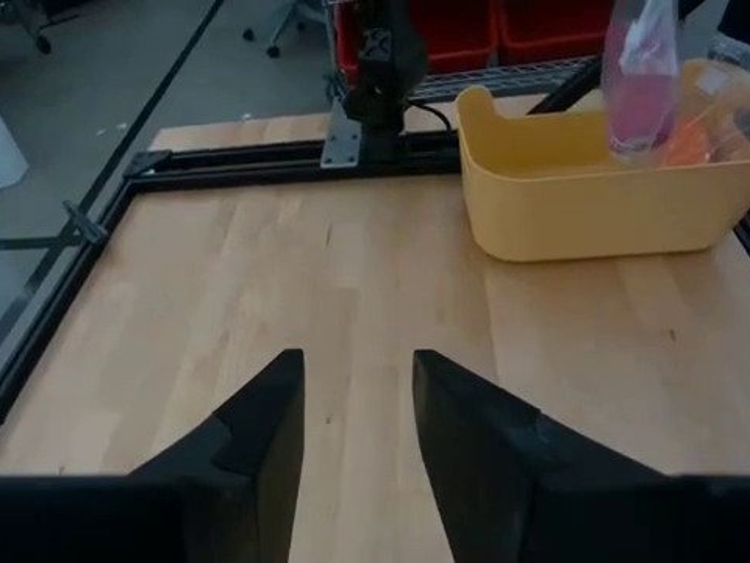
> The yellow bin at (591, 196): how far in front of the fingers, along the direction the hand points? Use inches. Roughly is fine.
Around 14 inches to go.
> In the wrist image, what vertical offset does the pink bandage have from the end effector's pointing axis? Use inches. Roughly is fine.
Moving 2 inches up aligns it.
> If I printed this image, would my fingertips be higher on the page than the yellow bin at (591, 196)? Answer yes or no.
No.
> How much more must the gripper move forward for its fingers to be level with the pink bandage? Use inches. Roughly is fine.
I'd say 13 inches.
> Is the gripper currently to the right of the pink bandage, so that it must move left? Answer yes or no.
no
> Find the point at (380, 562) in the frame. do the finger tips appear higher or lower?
In the frame, the finger tips appear higher than the point at (380, 562).
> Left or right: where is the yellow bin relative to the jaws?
The yellow bin? right.
